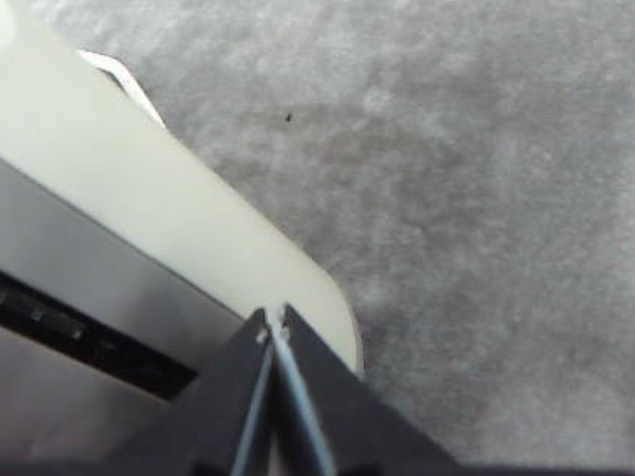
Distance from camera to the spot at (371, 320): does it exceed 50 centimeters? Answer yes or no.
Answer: no
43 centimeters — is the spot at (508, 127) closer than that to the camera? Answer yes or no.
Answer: yes
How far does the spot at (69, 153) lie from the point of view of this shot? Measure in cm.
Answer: About 10.9 centimeters.
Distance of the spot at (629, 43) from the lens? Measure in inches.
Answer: The camera is 8.4 inches from the spot at (629, 43).
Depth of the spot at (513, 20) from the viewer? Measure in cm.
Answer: Maybe 23.8 centimeters.
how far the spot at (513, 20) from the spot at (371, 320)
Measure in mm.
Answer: I get 115 millimeters.
